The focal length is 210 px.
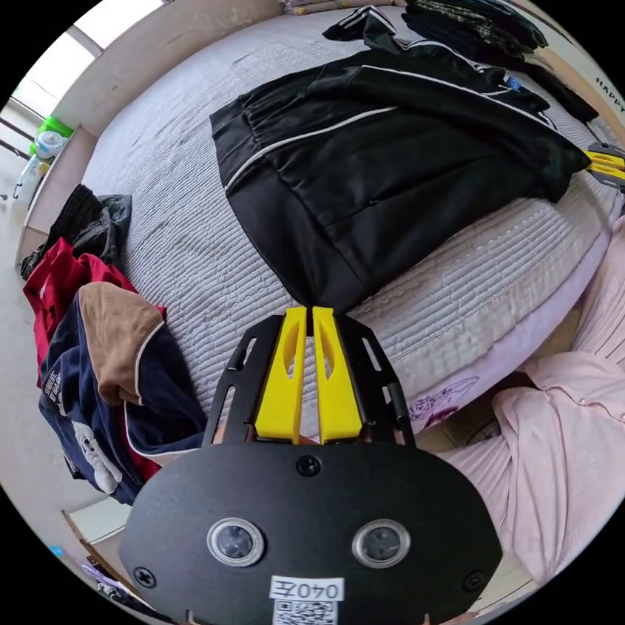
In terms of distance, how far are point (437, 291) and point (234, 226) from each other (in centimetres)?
27.6

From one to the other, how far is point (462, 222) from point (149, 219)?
0.55 metres

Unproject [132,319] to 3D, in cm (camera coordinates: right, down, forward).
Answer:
(-23.9, 1.2, 21.5)

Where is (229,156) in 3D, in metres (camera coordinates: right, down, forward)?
(-0.142, -0.263, 0.276)

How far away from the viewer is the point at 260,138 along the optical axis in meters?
0.26

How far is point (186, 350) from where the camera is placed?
0.26 meters

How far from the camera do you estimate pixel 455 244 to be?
20.7cm

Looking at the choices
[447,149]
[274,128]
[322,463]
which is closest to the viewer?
[322,463]

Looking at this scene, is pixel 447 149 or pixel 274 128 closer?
pixel 447 149

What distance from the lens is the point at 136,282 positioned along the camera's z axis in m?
0.31

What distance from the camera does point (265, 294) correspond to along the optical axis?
0.24 meters

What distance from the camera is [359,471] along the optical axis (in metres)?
0.04

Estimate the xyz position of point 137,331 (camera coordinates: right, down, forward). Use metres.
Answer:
(-0.222, 0.027, 0.209)

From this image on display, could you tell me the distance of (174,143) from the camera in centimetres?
35.9

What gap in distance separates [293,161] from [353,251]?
0.16 m

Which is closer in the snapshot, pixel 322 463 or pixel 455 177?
pixel 322 463

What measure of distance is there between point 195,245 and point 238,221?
84mm

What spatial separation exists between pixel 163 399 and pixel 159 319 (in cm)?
10.9

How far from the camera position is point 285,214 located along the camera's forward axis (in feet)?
0.76

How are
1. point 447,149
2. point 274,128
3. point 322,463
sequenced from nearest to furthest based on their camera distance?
point 322,463, point 447,149, point 274,128

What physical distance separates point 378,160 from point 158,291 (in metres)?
0.38

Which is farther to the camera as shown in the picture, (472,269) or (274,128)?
(274,128)

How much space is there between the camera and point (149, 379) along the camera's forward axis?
19.9 cm
